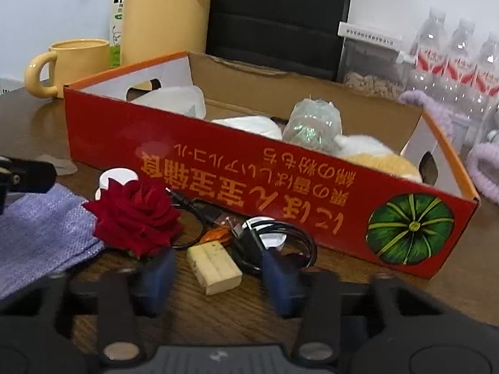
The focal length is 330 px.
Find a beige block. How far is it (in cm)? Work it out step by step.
Location: (214, 268)
Edges: (195, 277), (231, 257)
Span in pixels = sqrt((231 - 195)**2 + (277 - 257)**2) = 41 px
Real span ~ 2.4 cm
Distance = focal length * real span / span in pixels = 330 * 2.4 / 41 = 19.3 cm
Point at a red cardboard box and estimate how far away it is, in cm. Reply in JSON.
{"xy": [220, 158], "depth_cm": 22.2}
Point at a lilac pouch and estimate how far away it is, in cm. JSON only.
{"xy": [11, 247], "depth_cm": 17.9}
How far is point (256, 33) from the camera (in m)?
0.537
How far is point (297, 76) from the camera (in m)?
0.395
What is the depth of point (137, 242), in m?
0.181
